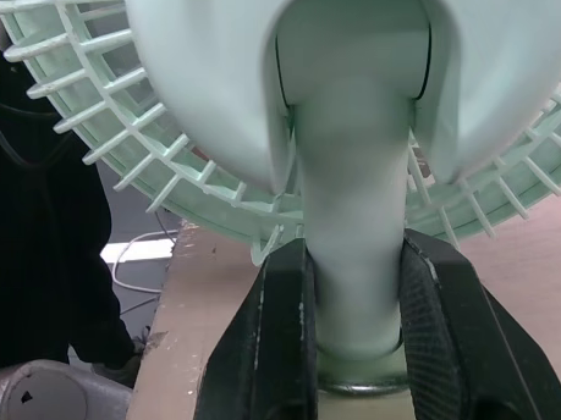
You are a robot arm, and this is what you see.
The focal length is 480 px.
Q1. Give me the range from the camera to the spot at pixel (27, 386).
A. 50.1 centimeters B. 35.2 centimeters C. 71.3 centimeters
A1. B

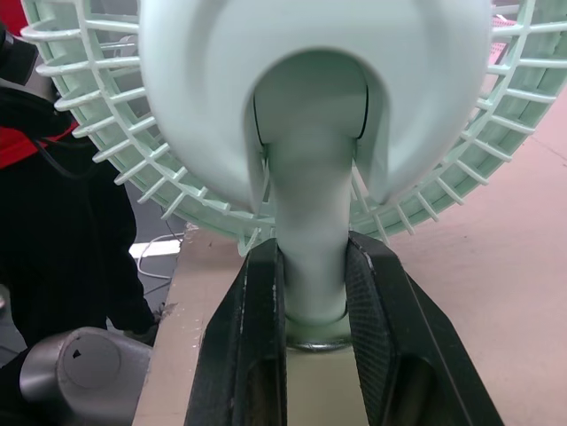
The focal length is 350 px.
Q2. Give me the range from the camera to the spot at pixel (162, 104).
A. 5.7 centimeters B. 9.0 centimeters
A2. A

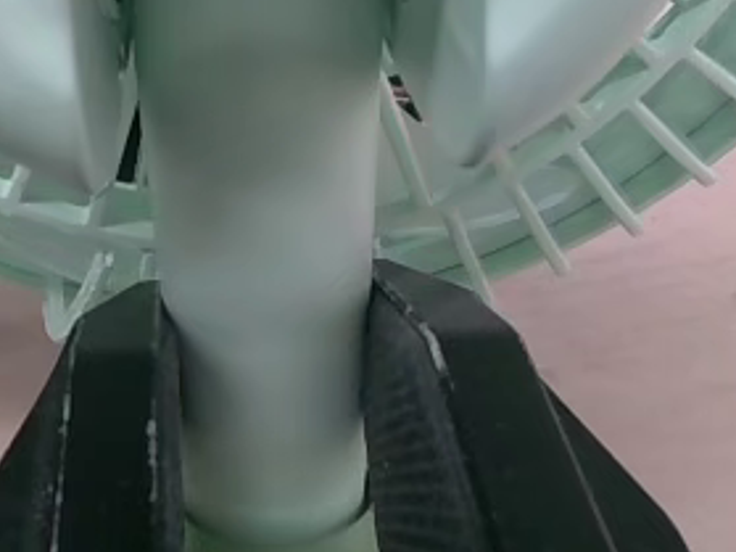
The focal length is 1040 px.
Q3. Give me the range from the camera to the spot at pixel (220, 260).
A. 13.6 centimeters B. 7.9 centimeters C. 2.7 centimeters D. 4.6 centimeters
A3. B

